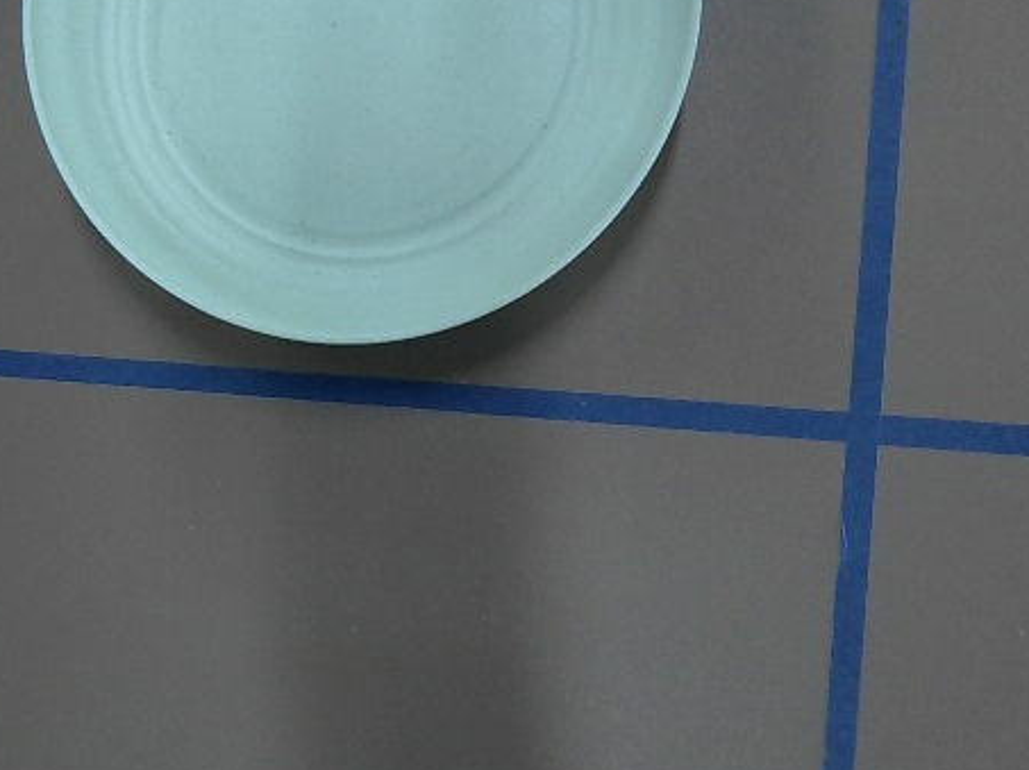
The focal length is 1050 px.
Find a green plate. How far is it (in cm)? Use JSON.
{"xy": [360, 53], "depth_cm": 37.4}
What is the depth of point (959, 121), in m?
0.350
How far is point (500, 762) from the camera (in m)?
0.370
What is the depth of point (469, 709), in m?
0.371
